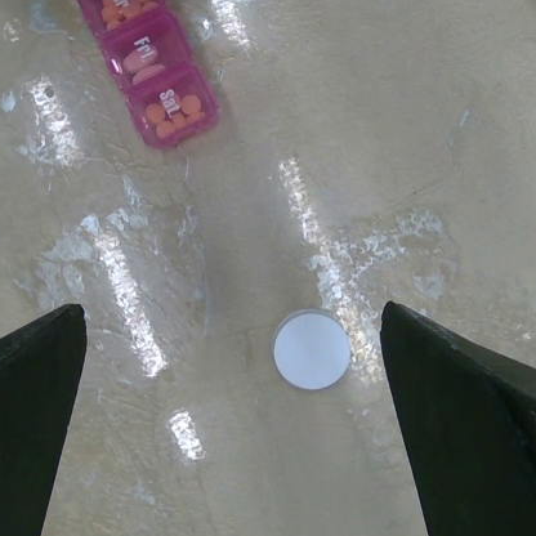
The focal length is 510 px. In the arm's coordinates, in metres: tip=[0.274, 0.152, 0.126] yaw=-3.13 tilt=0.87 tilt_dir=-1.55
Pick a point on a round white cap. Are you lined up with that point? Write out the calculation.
Round white cap: pixel (312, 349)
Going straight down, the gripper lands at: (236, 286)
Offset right in the image ≈ 0.038 m
Offset up in the image ≈ -0.031 m
Image right, in the arm's axes = (cos(yaw), sin(yaw)) = (cos(-3.13), sin(-3.13)) = (-1.000, -0.012)
Image up, in the arm's axes = (-sin(yaw), cos(yaw)) = (0.012, -1.000)
Move = offset right × image right + offset up × image up = 0.038 × (-1.000, -0.012) + (-0.031) × (0.012, -1.000) = (-0.038, 0.031) m
New position = tip + move = (0.274, 0.152) + (-0.038, 0.031) = (0.236, 0.183) m
Distance to move = √((-0.038)² + 0.031²) = 0.049 m
Lined up (within 0.02 m)? 0.049 ≥ 0.02, so no
